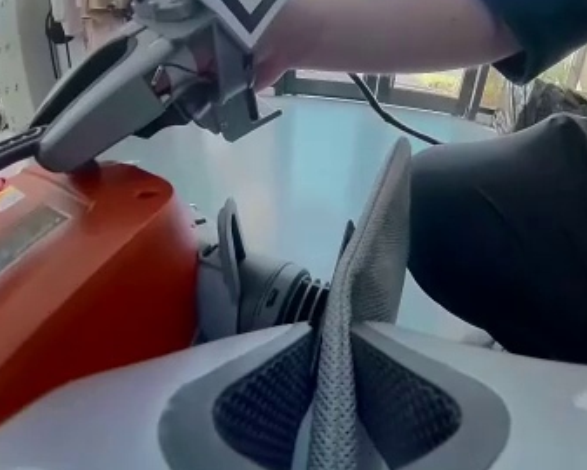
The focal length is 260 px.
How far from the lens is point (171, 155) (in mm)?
1206

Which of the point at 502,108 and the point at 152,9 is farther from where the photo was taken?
the point at 502,108

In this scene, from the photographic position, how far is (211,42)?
0.134 m

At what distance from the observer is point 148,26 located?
129mm

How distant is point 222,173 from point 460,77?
211.1cm

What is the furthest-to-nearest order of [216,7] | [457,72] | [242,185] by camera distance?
[457,72], [242,185], [216,7]

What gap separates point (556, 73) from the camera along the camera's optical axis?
132.5 centimetres

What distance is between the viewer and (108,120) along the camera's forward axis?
0.135m

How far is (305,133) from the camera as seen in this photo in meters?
1.440

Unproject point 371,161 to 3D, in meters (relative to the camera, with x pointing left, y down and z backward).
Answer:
(-0.379, -0.358, -1.198)

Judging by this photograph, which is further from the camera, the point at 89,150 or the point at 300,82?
the point at 300,82

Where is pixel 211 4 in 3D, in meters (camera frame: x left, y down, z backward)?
(0.051, -0.127, -0.113)

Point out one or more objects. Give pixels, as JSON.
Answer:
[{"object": "mesh bag", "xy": [342, 326]}]

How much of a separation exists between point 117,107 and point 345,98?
7.386 feet

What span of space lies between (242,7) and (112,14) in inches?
89.64

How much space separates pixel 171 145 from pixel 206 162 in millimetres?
318

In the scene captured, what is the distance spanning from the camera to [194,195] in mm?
953

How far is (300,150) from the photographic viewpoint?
49.54 inches
